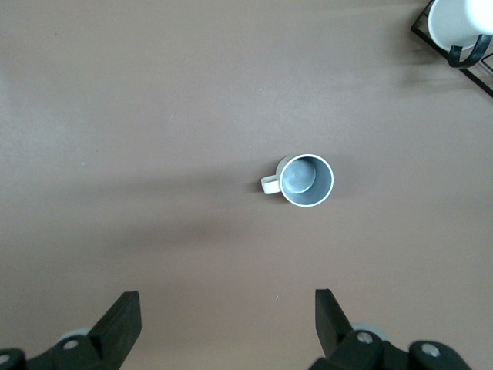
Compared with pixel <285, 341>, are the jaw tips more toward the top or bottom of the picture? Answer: The jaw tips are closer to the top edge than pixel <285, 341>.
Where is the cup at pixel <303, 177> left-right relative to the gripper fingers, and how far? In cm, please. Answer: That's 11.6 cm to the right.
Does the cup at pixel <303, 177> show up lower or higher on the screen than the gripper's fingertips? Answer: In the 2D image, the cup at pixel <303, 177> appears higher than the gripper's fingertips.
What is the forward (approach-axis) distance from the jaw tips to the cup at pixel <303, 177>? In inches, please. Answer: 15.4 in ahead.
